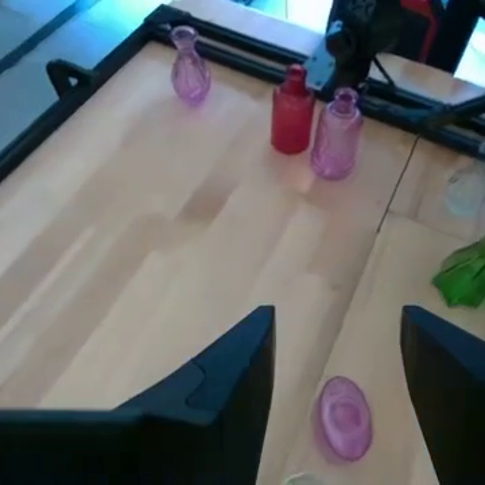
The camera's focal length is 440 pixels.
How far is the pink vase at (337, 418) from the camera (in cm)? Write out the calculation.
Real size ≈ 4.6 cm
Edges: (315, 418), (371, 418)
Apparent size = 371 − 315 = 56 px
Distance = focal length × real size / apparent size = 440 × 4.6 / 56 = 36.1 cm
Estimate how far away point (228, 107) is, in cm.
70.0
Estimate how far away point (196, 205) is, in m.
0.597
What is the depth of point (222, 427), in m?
0.058
